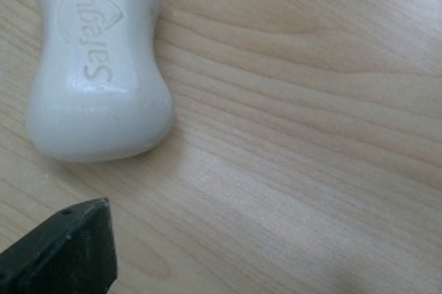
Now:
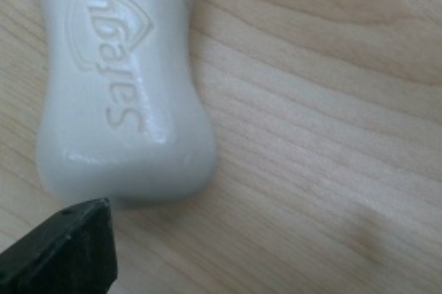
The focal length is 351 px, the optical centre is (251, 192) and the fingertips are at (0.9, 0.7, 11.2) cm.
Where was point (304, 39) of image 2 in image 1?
[246, 44]
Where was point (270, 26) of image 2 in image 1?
[219, 36]
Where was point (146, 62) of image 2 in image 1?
[117, 37]
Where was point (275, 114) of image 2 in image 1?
[225, 96]
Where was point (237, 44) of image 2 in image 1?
[193, 49]
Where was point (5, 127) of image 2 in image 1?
[2, 112]
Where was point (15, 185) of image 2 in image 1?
[4, 156]
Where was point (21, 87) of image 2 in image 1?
[19, 83]
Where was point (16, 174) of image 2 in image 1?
[6, 147]
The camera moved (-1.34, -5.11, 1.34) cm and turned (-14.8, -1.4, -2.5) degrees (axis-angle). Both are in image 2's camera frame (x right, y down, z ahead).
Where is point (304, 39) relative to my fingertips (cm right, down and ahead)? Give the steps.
Same point in image 1: (246, 44)
Lens distortion: small
Corrected for the turn = (246, 44) rotated by (14.8, 1.4, 2.5) degrees = (264, -79)
Parallax in y = -79 - 39 = -118 px
Pixels from centre = -79 - 192 = -271 px
Depth = (focal length × move down - pixels from centre × move ahead) / parallax = (351 × (-5.11) - (-271) × 1.34) / (-118) = (-1793.61 - (-363.14)) / (-118) = -1430.47 / (-118) = 12.1 cm
Right of the camera = (x - centre x) × depth / focal length = (304 - 251) × 12.1 / 351 = 1.8 cm
Down from the camera = (y - centre y) × depth / focal length = (39 - 192) × 12.1 / 351 = -5.3 cm
From the fingertips = (right, down, depth) - fingertips = (1.8, -5.3, 12.1) - (0.9, 0.7, 11.2) = (0.9, -6.0, 0.9) cm
Between the fingers? no
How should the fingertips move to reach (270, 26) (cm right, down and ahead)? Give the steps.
Same point in image 1: (219, 36)
Lens distortion: small
Corrected for the turn = (219, 36) rotated by (14.8, 1.4, 2.5) degrees = (233, -91)
Parallax in y = -91 - 26 = -117 px
Pixels from centre = -91 - 192 = -283 px
Depth = (focal length × move down - pixels from centre × move ahead) / parallax = (351 × (-5.11) - (-283) × 1.34) / (-117) = (-1793.61 - (-379.22)) / (-117) = -1414.39 / (-117) = 12.1 cm
Right of the camera = (x - centre x) × depth / focal length = (270 - 251) × 12.1 / 351 = 0.7 cm
Down from the camera = (y - centre y) × depth / focal length = (26 - 192) × 12.1 / 351 = -5.7 cm
From the fingertips = (right, down, depth) - fingertips = (0.7, -5.7, 12.1) - (0.9, 0.7, 11.2) = (-0.2, -6.4, 0.9) cm
Between the fingers? no
